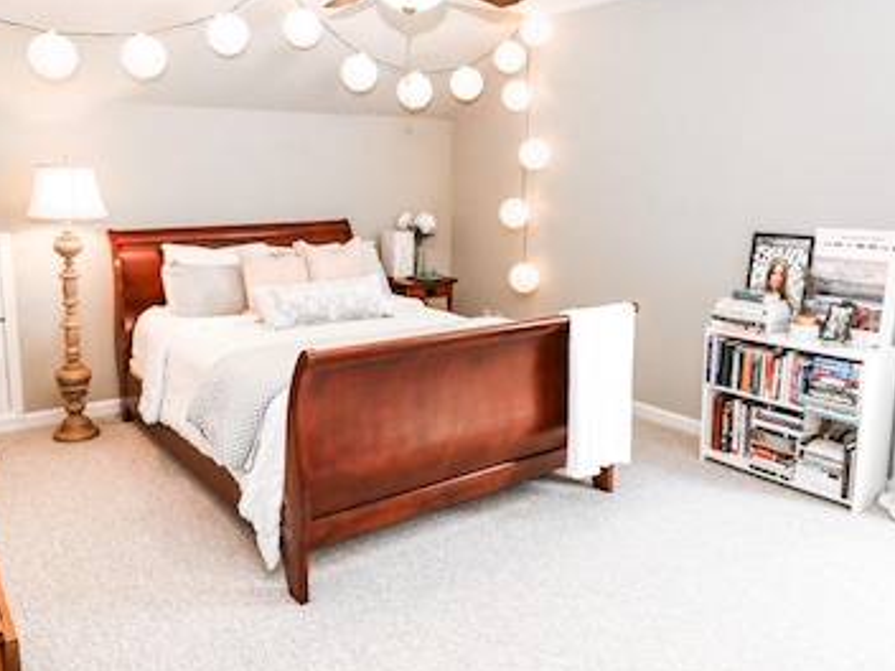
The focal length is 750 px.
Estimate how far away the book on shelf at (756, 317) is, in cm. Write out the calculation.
Edges: (715, 302), (791, 321)
Physical size ≈ 39.7 cm
Apparent size = √((791 - 715)² + (321 - 302)²) = 78 px
Distance from the camera = focal length × physical size / apparent size = 750 × 39.7 / 78 = 381.7 cm
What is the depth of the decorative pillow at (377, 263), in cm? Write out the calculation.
Edges: (365, 238), (384, 294)
Physical size ≈ 39.5 cm
Apparent size = √((384 - 365)² + (294 - 238)²) = 59 px
Distance from the camera = focal length × physical size / apparent size = 750 × 39.5 / 59 = 502.1 cm
